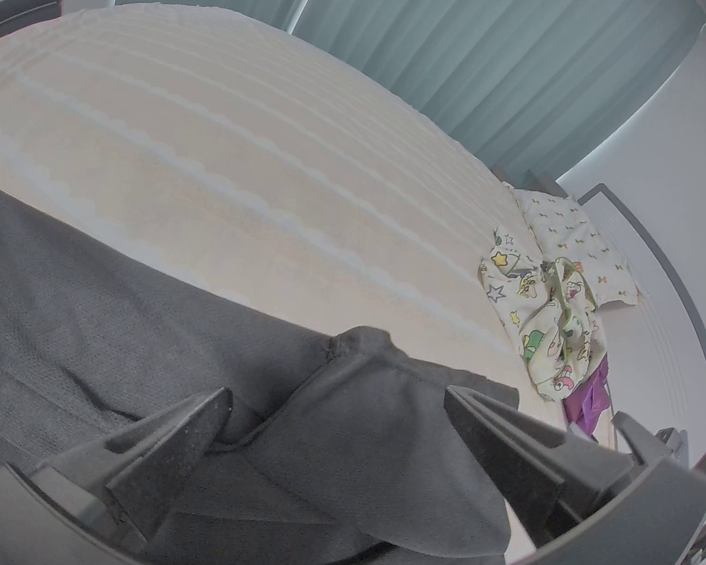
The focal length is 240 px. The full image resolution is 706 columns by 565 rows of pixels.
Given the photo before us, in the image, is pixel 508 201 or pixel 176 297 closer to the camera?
pixel 176 297

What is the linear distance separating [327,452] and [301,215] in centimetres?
15.7

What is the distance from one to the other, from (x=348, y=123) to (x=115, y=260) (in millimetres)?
373

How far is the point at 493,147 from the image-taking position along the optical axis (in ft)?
3.98

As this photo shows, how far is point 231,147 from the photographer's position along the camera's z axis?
0.17m

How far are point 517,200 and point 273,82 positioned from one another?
1.14 m

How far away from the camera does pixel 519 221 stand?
2.501ft

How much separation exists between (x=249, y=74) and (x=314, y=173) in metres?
0.26

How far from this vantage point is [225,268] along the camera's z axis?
0.12m

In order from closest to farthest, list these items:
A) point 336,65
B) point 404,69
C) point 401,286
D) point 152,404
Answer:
point 152,404
point 401,286
point 336,65
point 404,69

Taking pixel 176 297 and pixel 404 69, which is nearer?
pixel 176 297

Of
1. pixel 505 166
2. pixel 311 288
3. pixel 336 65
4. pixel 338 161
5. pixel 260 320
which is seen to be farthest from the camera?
pixel 505 166

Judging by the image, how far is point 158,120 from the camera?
141mm

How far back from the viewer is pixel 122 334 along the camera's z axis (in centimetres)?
7.4

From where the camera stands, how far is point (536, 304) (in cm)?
28.6

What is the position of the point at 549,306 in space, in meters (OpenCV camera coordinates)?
(0.272, 0.034, 0.276)

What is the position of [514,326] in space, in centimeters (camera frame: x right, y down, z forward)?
(21.2, 5.8, 27.7)

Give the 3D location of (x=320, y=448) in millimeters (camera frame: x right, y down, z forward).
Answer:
(-14, 75, 93)

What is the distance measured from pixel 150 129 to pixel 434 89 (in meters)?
1.41

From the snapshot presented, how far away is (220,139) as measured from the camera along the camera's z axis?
0.17m

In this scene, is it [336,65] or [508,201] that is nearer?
[336,65]

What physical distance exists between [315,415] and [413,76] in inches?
58.78

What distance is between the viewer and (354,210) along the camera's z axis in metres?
0.22
